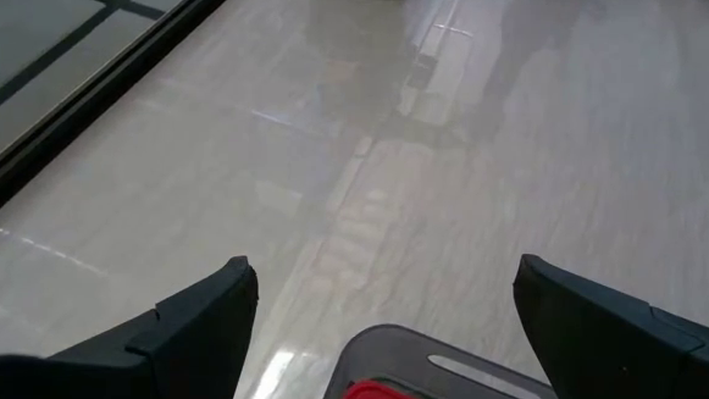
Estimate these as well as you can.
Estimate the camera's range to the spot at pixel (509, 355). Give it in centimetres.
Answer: 26.7 centimetres
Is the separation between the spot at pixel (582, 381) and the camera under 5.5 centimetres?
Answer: nope
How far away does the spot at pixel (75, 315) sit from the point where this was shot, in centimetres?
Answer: 27.0 centimetres
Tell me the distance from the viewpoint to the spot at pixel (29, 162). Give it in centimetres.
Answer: 32.6 centimetres
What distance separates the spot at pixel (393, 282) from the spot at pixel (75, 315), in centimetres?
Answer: 22.7 centimetres
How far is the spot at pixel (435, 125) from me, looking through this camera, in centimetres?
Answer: 37.4 centimetres
